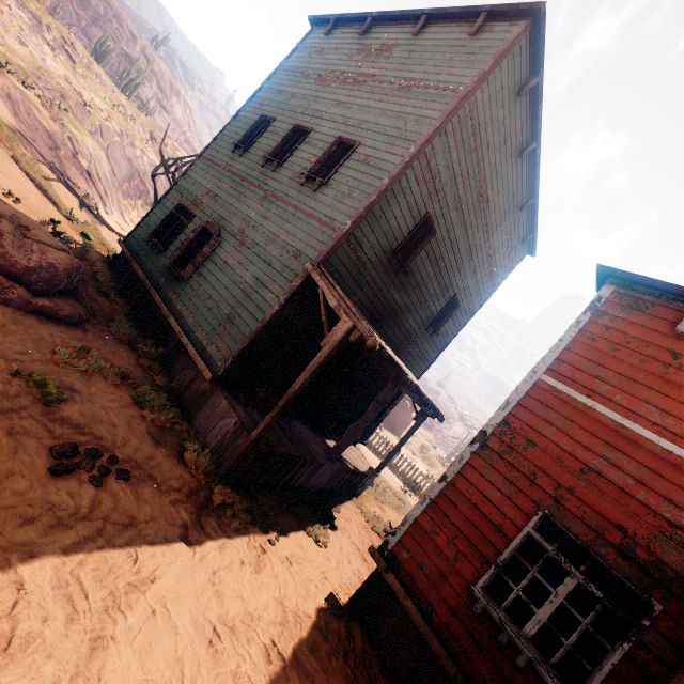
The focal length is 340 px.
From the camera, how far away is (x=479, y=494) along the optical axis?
5363mm

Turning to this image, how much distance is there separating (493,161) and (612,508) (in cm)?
834

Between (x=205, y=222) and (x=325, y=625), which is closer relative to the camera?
(x=325, y=625)

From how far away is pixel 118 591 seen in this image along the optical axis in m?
3.22

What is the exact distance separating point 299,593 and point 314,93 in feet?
39.6

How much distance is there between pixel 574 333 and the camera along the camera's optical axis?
18.8ft

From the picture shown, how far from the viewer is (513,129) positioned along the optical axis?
8.86 meters

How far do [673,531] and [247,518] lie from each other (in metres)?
5.66

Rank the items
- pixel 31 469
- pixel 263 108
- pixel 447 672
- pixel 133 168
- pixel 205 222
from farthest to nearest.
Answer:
1. pixel 133 168
2. pixel 263 108
3. pixel 205 222
4. pixel 447 672
5. pixel 31 469

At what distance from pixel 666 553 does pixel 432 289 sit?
783cm

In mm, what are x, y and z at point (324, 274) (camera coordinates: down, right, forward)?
(-1473, -383, 7422)

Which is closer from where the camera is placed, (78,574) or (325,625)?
(78,574)

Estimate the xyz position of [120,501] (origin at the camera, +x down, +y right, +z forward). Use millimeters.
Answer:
(1913, -2655, 4094)

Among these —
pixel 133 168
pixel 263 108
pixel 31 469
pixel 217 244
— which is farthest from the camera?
pixel 133 168

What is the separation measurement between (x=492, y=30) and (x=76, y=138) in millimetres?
23031

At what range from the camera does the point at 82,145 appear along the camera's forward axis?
20.3m

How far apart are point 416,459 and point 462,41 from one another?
29185 mm

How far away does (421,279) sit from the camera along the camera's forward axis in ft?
32.6

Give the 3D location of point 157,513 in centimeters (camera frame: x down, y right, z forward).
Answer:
(218, -234, 434)

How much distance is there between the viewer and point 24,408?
14.1 feet

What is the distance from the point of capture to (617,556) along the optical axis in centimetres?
422

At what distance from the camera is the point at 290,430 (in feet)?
26.1

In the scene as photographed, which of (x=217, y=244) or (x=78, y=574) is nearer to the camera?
(x=78, y=574)
